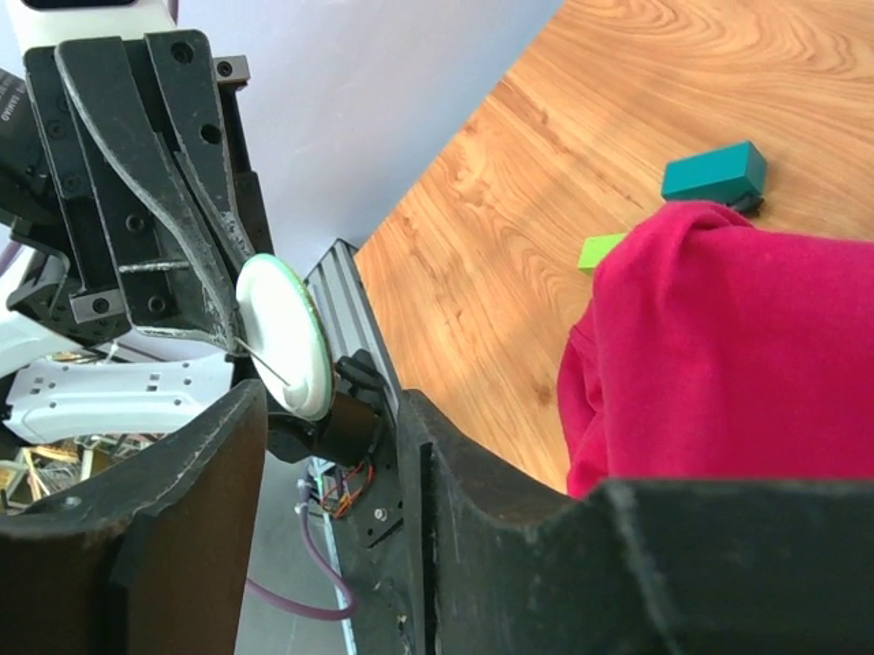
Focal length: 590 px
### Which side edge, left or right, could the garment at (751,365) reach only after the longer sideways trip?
left

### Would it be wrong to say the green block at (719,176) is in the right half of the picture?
no

